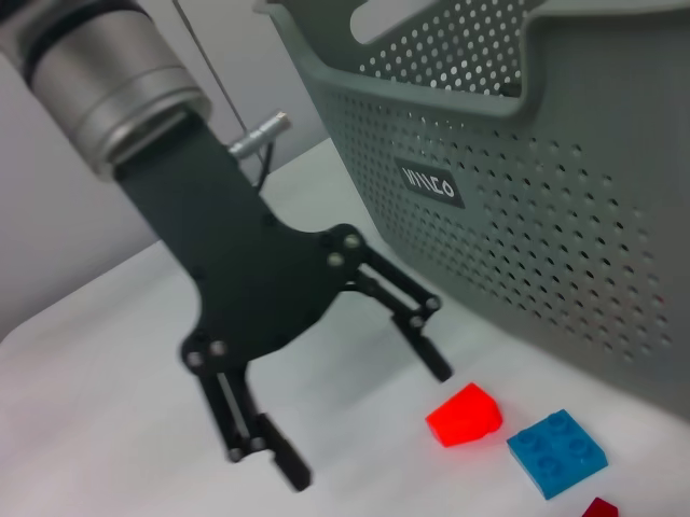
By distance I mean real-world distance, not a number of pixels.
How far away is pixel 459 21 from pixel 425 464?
0.330 meters

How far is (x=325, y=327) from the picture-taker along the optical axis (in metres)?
0.443

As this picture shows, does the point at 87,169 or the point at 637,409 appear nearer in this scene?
the point at 637,409

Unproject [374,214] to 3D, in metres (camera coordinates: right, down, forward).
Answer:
(0.016, -0.033, 0.449)

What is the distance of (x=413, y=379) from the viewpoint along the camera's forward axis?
0.370 meters

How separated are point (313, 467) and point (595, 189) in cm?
21.0

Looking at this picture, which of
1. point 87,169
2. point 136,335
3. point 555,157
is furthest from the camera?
point 87,169

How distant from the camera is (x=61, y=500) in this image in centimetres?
41.6

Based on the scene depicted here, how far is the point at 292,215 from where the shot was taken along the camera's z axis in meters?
0.602

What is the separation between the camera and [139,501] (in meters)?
0.386

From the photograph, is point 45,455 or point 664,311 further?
point 45,455

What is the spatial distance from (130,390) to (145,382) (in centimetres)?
1.1

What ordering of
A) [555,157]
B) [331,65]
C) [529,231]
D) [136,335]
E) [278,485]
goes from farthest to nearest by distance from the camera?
[136,335] > [331,65] > [278,485] > [529,231] > [555,157]

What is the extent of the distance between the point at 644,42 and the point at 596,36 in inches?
0.54

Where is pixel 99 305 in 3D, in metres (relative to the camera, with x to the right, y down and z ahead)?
(-0.239, 0.041, 0.623)

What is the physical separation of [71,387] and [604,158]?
0.454 meters

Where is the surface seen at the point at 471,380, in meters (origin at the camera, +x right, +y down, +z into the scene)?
(0.064, 0.064, 0.351)

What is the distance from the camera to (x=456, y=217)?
32.1cm

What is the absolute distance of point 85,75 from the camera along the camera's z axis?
23.7 cm

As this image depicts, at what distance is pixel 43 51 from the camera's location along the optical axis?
236 mm

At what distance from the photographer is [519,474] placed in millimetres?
296

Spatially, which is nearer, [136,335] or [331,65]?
[331,65]

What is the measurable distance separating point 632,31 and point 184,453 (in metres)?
0.340
